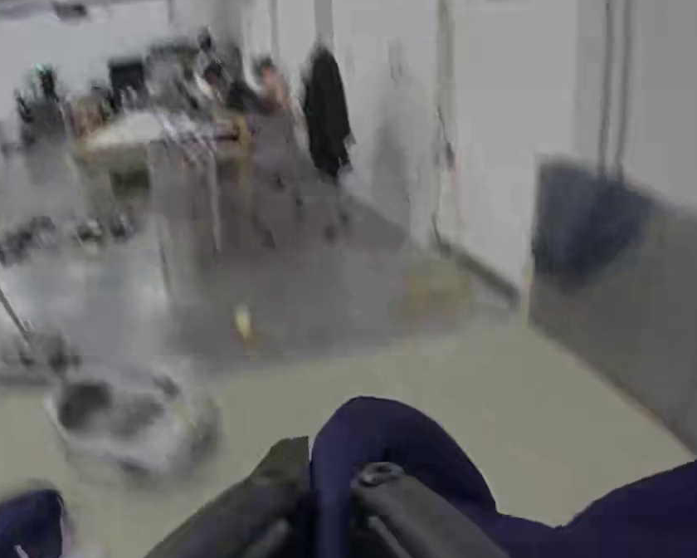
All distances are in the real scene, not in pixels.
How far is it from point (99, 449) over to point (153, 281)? About 6.5 feet.
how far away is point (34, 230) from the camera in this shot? About 10.4 feet.
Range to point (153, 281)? About 8.1 feet.
